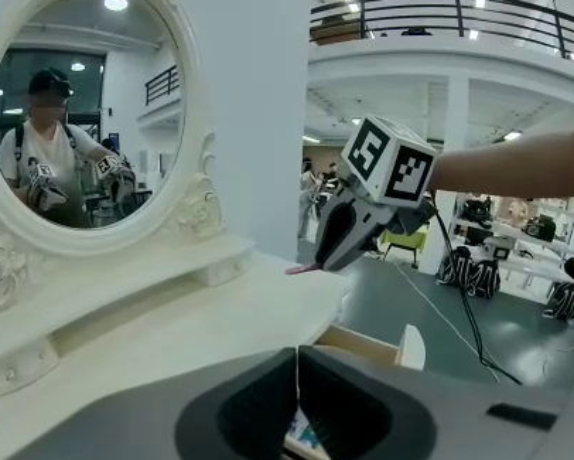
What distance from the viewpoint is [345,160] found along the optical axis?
0.808 ft

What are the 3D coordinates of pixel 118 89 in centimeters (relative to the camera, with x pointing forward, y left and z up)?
(335.9, 351.3, 295.2)

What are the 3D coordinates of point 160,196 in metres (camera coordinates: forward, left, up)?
(0.504, 0.324, 0.089)

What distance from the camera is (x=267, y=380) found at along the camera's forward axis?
0.08 m

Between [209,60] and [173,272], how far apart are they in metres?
0.59

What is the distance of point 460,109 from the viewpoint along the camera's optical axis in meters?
1.78

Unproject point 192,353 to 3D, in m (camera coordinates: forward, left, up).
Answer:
(0.338, 0.173, -0.222)

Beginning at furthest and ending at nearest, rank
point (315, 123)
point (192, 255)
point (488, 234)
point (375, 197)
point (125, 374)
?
point (315, 123)
point (488, 234)
point (192, 255)
point (125, 374)
point (375, 197)

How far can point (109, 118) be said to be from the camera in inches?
137.10

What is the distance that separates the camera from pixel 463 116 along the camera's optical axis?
178.7 cm

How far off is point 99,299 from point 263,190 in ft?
2.19

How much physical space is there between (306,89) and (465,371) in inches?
75.60

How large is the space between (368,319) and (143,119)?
566.9 cm

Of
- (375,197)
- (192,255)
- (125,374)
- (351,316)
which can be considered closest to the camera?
(375,197)

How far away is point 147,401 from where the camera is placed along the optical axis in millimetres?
51

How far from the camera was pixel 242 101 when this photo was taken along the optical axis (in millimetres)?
667

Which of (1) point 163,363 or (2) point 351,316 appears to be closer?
(1) point 163,363

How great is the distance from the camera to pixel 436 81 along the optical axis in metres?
1.99

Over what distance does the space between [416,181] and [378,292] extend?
2029 millimetres

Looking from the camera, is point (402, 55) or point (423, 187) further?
point (402, 55)

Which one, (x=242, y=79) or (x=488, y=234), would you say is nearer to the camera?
(x=242, y=79)

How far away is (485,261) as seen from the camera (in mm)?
1762

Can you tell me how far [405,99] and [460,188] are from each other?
156.56 inches
